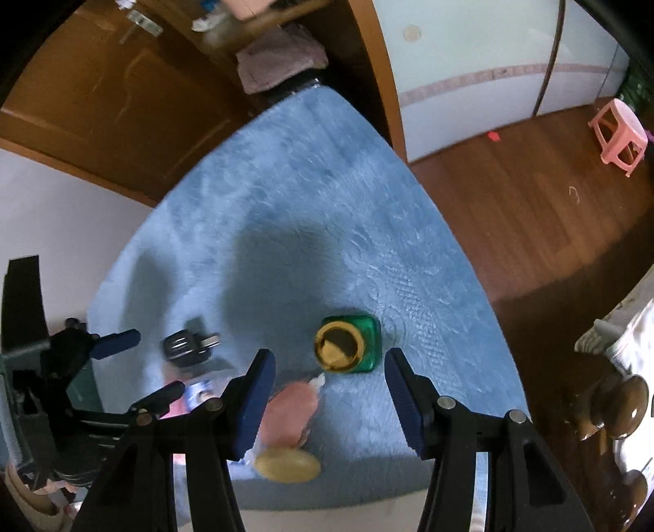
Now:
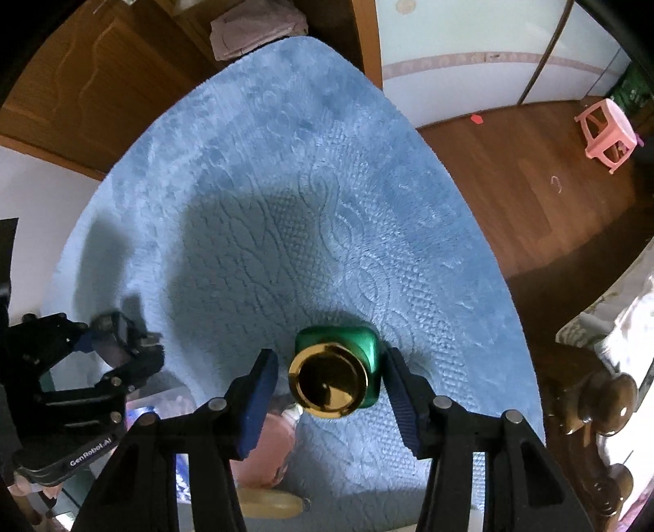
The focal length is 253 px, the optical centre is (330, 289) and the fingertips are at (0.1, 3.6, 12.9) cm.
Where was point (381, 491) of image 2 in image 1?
[384, 457]
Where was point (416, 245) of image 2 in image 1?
[406, 259]
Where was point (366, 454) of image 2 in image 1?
[372, 420]
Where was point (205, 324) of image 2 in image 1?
[255, 319]
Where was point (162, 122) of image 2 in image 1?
[212, 161]
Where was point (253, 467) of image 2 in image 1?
[282, 429]
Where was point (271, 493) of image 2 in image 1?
[296, 454]
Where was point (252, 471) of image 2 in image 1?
[283, 433]
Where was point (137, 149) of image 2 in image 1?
[190, 182]
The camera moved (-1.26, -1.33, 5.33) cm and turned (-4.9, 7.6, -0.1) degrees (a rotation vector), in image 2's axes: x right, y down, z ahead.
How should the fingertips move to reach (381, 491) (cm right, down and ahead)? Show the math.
Same point in image 1: (384, 457)
Lens distortion: too large to triangulate
Depth ≈ 11.6 cm
Right of the camera ≈ 3.1 cm
Down from the camera ≈ 12.4 cm
From the fingertips = (right, down, depth) - fingertips = (3.1, 12.4, 11.6) - (0.1, 3.6, 12.9) = (3.0, 8.8, -1.3) cm
Between the fingers? no
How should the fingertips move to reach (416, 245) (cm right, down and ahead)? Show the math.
Same point in image 1: (406, 259)
Lens distortion: small
Without the rotation = (406, 259) rotated by (4.9, -7.6, 0.1) degrees = (371, 238)
Disparity in x = 371 - 416 = -45 px
Pixels from centre = 371 - 330 = 41 px
Depth = (focal length · move right - pixels from centre · move ahead) / disparity = (253 · (-1.26) - 41 · 5.33) / (-45) = (-318.78 - 218.53) / (-45) = -537.31 / (-45) = 11.9 cm
Right of the camera ≈ 4.3 cm
Down from the camera ≈ -2.2 cm
From the fingertips = (right, down, depth) - fingertips = (4.3, -2.2, 11.9) - (0.1, 3.6, 12.9) = (4.2, -5.8, -1.0) cm
Between the fingers? no
